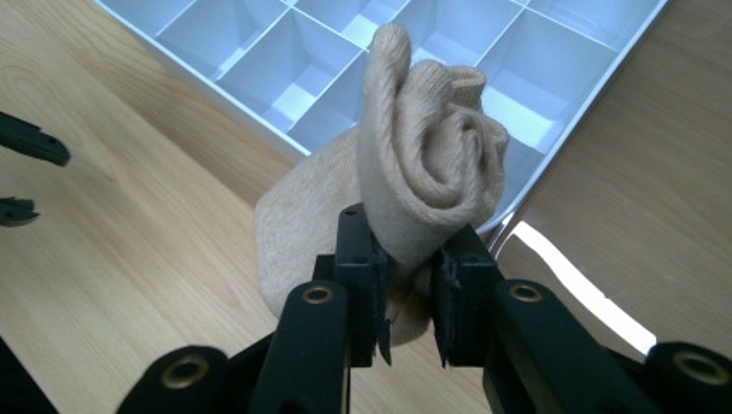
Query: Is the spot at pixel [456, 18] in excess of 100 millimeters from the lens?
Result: Yes.
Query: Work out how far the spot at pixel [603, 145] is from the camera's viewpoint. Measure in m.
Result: ~0.250 meters.
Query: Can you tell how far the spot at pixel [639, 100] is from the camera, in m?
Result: ~0.256 meters.
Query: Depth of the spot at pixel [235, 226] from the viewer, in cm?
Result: ~26.2 centimeters.
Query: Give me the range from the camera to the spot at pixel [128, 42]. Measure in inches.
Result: ~12.8 inches.
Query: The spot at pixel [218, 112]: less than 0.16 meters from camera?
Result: No.
